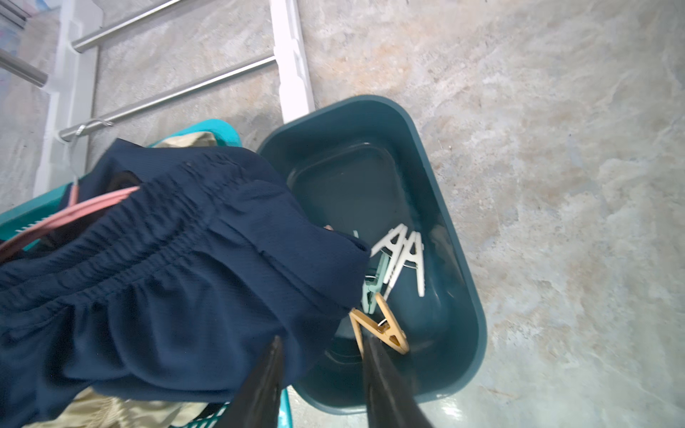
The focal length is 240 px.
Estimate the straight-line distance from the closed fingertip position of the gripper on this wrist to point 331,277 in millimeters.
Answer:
42

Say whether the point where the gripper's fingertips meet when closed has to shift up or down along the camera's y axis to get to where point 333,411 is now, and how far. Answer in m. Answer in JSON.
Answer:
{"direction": "down", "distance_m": 0.095}

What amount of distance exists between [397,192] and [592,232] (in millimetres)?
181

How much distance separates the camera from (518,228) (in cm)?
24.0

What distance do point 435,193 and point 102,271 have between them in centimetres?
23.7

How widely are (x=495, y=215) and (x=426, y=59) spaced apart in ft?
0.634

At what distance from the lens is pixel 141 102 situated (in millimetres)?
383

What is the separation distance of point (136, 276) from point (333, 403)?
0.554 ft

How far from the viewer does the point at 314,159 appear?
0.966 feet

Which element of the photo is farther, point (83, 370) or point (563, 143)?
point (563, 143)

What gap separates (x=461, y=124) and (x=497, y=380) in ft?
0.802

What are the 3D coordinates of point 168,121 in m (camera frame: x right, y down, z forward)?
(-0.246, -0.134, 0.371)

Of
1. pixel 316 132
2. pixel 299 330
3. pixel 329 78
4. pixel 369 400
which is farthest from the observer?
pixel 329 78

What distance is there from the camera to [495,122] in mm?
264

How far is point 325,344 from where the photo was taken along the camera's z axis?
0.140 metres

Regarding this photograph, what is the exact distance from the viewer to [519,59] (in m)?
0.270

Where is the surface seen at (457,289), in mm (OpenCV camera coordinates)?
(110, 60, 203)

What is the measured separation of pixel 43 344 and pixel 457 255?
0.277 meters

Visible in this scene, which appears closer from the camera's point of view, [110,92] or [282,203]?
[282,203]

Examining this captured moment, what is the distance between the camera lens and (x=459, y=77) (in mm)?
282

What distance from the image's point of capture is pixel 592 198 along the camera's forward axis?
23.1 cm

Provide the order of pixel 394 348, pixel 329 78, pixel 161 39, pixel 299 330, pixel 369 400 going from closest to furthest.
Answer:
pixel 369 400
pixel 299 330
pixel 394 348
pixel 329 78
pixel 161 39

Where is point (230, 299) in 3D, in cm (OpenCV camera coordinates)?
(-5.5, 4.5, 13.6)

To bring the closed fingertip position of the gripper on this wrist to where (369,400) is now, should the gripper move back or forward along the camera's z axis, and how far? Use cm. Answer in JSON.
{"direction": "back", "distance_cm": 1.8}

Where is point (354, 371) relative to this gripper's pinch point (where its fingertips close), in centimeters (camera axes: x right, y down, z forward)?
(2.6, 9.4, 14.1)

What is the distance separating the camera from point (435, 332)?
0.231 metres

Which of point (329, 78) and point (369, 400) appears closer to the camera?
point (369, 400)
